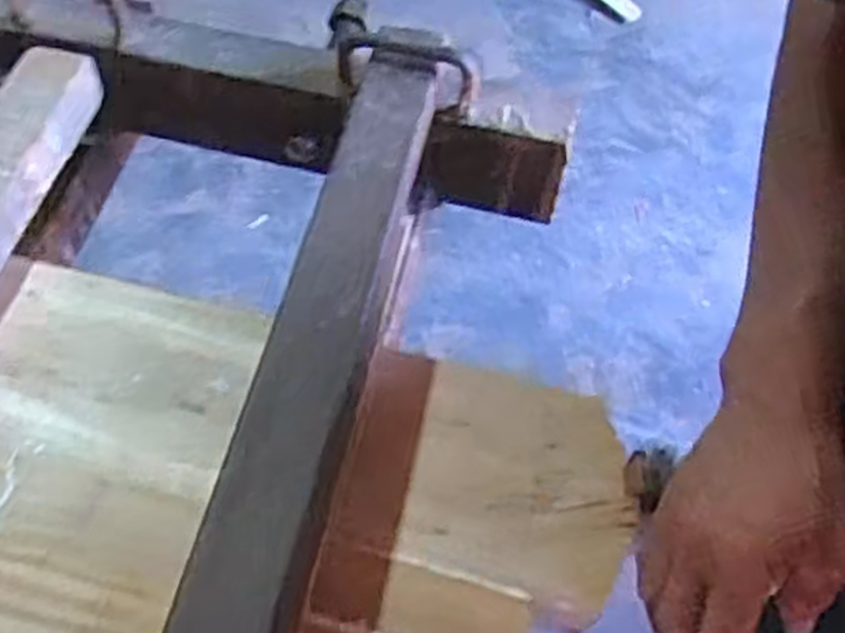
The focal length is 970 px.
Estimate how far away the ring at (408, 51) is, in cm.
81.6
